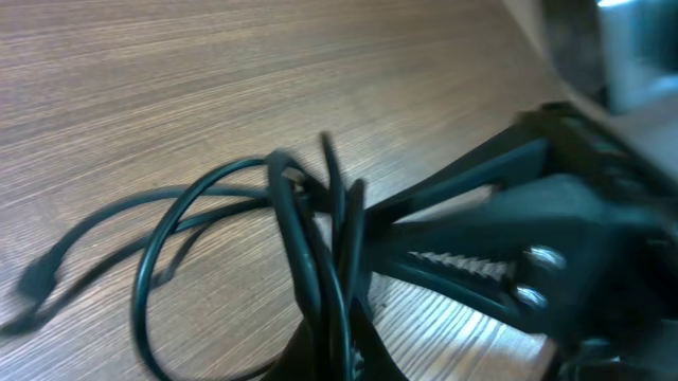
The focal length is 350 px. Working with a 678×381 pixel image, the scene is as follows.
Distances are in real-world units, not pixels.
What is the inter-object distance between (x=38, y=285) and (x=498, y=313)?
298 millimetres

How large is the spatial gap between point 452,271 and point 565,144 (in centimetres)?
6.3

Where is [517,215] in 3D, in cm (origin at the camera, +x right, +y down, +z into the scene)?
(5.7, 0.8, 11.0)

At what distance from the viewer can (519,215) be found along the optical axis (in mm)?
109

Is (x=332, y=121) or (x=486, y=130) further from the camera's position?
(x=486, y=130)

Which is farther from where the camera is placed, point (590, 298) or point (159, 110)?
point (159, 110)

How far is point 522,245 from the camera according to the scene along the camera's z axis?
0.390 ft

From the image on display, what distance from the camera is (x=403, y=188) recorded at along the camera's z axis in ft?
1.44

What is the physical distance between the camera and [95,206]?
0.905 feet

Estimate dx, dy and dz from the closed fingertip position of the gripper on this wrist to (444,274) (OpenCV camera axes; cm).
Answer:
(4.2, -0.1, 4.0)

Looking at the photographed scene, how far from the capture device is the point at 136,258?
276 millimetres

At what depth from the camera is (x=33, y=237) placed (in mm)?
251

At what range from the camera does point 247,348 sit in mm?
291

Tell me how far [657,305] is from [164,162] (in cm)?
33.7

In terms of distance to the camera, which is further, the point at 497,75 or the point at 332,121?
the point at 497,75

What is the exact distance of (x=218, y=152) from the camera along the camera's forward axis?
34.0cm

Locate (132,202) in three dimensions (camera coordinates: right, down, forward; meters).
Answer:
(-0.175, 0.010, 0.289)

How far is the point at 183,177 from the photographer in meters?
0.32

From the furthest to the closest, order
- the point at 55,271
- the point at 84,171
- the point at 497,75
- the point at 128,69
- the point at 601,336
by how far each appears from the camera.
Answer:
the point at 497,75
the point at 128,69
the point at 84,171
the point at 55,271
the point at 601,336

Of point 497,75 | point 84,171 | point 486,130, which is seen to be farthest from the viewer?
point 497,75

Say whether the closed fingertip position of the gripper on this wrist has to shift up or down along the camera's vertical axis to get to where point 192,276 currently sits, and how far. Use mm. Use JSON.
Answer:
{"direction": "down", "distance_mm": 39}

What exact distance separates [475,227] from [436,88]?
47.9cm

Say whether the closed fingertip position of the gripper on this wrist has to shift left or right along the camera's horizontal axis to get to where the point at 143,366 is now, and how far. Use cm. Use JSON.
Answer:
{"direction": "left", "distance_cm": 14.6}

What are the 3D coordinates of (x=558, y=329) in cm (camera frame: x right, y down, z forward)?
(8.3, 5.2, 12.8)

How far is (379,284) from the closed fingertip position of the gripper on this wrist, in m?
0.29

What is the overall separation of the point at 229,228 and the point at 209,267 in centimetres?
4.0

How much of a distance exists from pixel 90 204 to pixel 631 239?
0.34 metres
